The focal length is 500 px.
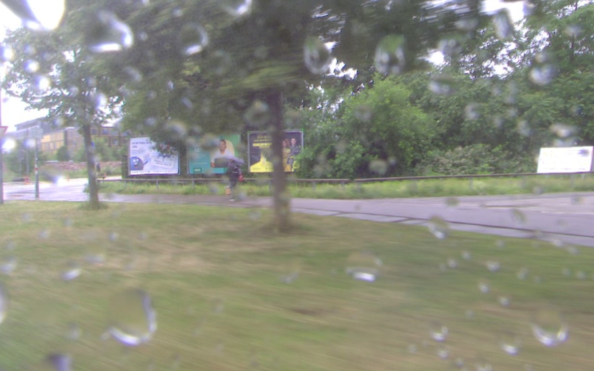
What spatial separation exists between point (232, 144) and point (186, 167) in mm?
3788

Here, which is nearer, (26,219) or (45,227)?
(45,227)

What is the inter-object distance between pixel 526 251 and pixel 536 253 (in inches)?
11.8

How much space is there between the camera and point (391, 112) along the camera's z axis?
28914 millimetres

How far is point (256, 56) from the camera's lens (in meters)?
7.12

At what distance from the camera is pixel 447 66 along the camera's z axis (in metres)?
37.6

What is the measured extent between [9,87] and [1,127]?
12.9 feet

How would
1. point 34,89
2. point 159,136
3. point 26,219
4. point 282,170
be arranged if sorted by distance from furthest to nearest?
1. point 159,136
2. point 34,89
3. point 26,219
4. point 282,170

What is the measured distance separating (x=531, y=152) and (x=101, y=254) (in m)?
30.8

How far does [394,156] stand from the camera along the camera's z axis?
30.1 metres

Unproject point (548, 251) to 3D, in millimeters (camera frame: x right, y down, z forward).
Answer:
(4199, 1068, 8055)

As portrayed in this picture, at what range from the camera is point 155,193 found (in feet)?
86.0

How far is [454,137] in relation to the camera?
32.8m

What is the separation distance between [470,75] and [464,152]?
687cm

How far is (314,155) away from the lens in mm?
29506

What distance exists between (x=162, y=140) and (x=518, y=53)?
102 feet

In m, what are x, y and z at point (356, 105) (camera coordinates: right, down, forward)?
(3.52, -4.46, 28.62)

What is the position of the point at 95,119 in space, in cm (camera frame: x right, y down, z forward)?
(-636, -204, 1642)

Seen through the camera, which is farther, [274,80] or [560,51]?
[560,51]

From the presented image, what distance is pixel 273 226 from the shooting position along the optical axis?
36.2 feet

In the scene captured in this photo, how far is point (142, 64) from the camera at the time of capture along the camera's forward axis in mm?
8448

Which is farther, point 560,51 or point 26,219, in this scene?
point 560,51

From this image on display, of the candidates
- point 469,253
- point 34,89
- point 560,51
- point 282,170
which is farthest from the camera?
point 560,51
